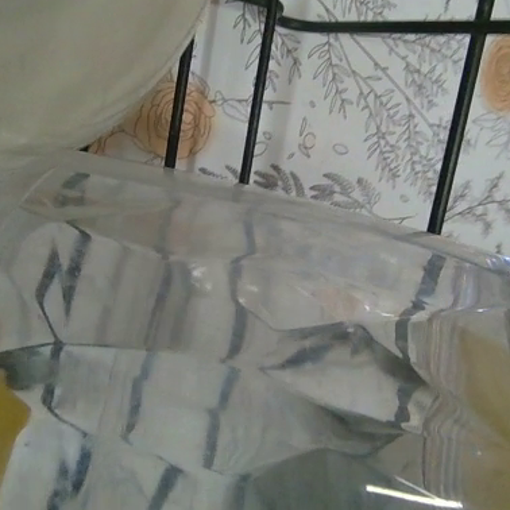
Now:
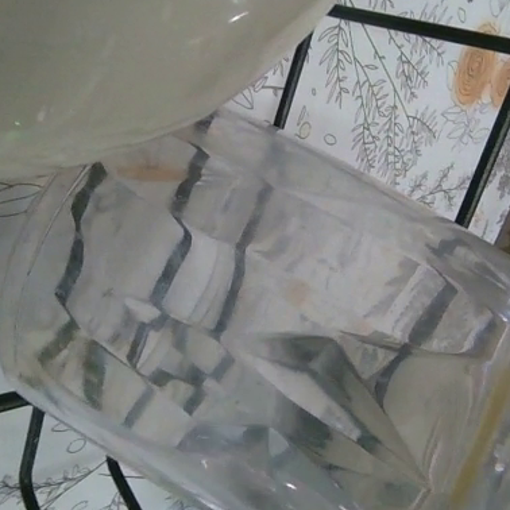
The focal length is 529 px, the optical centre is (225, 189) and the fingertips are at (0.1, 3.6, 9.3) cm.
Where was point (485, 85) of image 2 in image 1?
out of view
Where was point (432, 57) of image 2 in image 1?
[446, 65]
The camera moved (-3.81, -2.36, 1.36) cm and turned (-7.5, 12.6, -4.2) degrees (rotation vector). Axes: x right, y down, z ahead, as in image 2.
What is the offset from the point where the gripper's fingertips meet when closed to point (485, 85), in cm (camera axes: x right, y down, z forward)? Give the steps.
Same point in image 1: out of view, so can't triangulate
Estimated depth ≈ 26.9 cm
Right of the camera = (x − centre x) × depth ÷ focal length = (485 − 225) × 26.9 ÷ 529 = 13.2 cm
Down from the camera = (y − centre y) × depth ÷ focal length = (85 − 189) × 26.9 ÷ 529 = -5.3 cm
From the fingertips = (right, down, depth) − fingertips = (13.2, -5.3, 26.9) − (0.1, 3.6, 9.3) = (13.1, -8.9, 17.6) cm
Between the fingers? no
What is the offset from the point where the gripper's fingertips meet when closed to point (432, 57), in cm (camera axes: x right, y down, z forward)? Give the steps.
Same point in image 1: (446, 65)
Lens distortion: small
Without the rotation = (446, 65) rotated by (7.5, -12.6, 4.2) degrees = (335, 12)
Shift in x = 335 − 432 = -97 px
Pixels from centre = 335 − 225 = 110 px
Depth = (focal length × move right − pixels from centre × move ahead) ÷ shift = (529 × (-3.81) − 110 × 1.36) ÷ (-97) = (-2015.49 − 149.6) ÷ (-97) = -2165.09 ÷ (-97) = 22.3 cm
Right of the camera = (x − centre x) × depth ÷ focal length = (432 − 225) × 22.3 ÷ 529 = 8.7 cm
Down from the camera = (y − centre y) × depth ÷ focal length = (57 − 189) × 22.3 ÷ 529 = -5.6 cm
From the fingertips = (right, down, depth) − fingertips = (8.7, -5.6, 22.3) − (0.1, 3.6, 9.3) = (8.6, -9.2, 13.0) cm
Between the fingers? no
